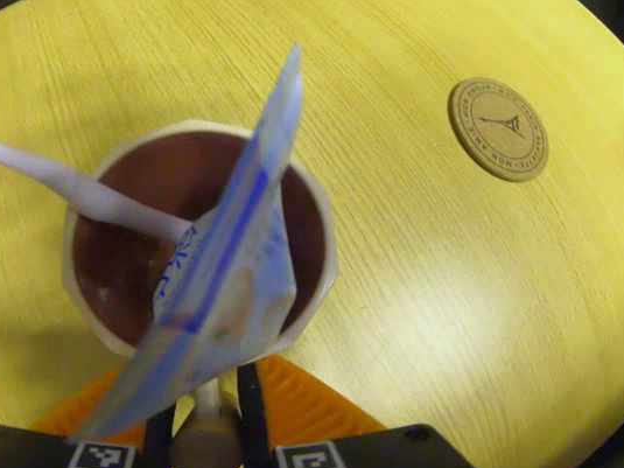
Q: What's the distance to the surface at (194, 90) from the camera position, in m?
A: 0.207 m
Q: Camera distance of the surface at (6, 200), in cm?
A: 16.7 cm
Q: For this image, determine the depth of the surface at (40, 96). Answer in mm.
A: 186 mm
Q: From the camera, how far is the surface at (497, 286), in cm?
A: 21.8 cm
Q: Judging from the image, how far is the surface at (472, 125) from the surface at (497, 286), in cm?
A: 12.2 cm
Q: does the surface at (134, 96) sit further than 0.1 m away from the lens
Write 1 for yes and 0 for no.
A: 1
